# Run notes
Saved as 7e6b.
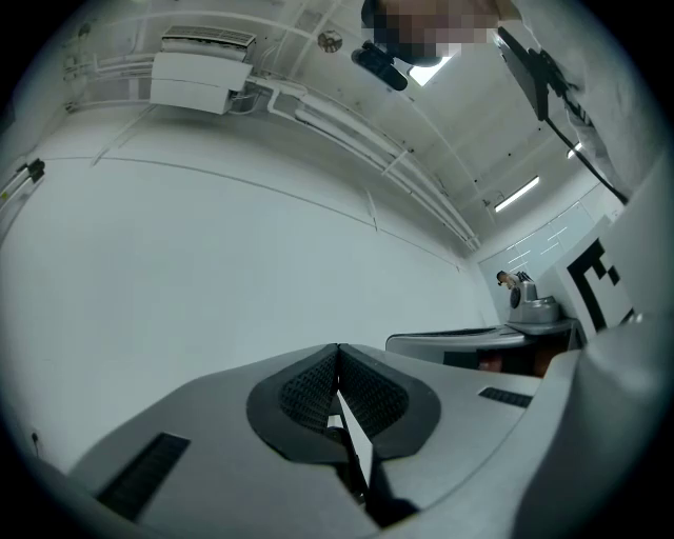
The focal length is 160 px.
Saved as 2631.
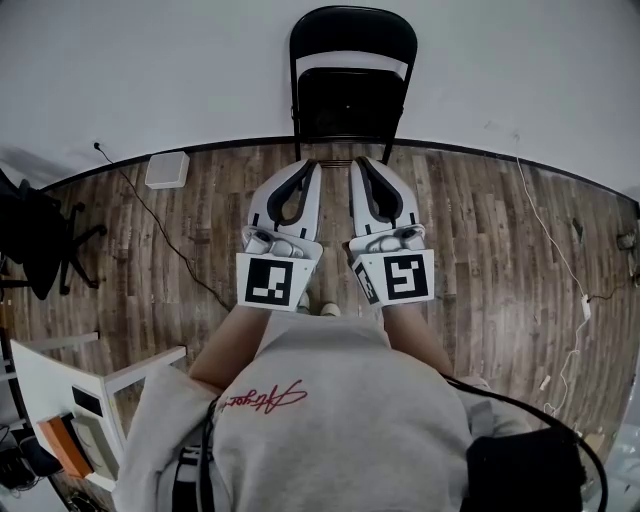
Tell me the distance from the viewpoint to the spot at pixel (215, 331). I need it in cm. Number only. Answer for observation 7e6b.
52
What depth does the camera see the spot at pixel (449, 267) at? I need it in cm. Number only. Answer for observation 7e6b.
217
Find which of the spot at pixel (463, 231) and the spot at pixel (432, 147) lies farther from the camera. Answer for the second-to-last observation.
spot at pixel (463, 231)
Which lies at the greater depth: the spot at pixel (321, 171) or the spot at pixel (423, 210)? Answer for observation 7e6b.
spot at pixel (423, 210)
